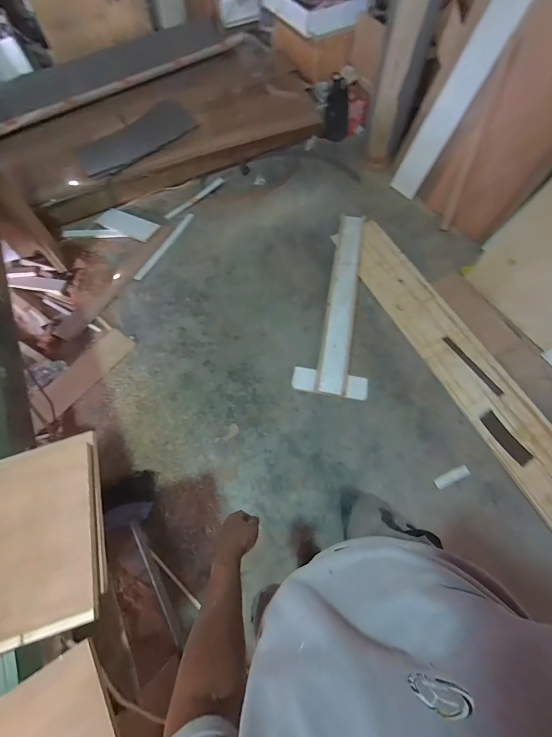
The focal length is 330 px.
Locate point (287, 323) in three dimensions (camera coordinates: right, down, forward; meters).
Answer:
(0.062, -0.241, 1.727)

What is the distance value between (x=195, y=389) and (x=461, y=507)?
1.306 metres

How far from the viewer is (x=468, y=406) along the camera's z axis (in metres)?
1.540

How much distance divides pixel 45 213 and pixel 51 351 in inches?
35.61

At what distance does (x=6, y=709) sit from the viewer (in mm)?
487

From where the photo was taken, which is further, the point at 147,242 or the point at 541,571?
the point at 147,242

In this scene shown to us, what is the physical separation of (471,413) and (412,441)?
1.030ft

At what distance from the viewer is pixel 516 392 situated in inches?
61.62

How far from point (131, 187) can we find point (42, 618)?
254.2cm

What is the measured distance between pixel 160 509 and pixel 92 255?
163.0 centimetres

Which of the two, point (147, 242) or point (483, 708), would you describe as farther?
point (147, 242)

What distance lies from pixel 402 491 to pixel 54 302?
2064mm

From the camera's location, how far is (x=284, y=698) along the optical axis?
0.737 ft

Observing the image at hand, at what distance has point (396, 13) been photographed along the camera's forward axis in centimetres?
171.9

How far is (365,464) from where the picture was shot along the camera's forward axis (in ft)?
4.734

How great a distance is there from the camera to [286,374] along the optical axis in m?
1.616

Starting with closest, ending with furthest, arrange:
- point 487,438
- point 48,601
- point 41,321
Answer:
1. point 48,601
2. point 487,438
3. point 41,321

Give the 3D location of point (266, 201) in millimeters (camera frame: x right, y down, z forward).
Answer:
(-66, -1121, 2188)

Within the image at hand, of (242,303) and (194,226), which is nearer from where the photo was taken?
(242,303)

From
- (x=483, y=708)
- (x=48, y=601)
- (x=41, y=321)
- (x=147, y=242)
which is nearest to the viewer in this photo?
(x=483, y=708)

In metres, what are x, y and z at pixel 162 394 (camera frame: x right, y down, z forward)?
(-0.552, 0.128, 1.591)

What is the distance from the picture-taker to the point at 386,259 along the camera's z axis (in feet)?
6.379

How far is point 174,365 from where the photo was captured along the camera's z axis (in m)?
1.632
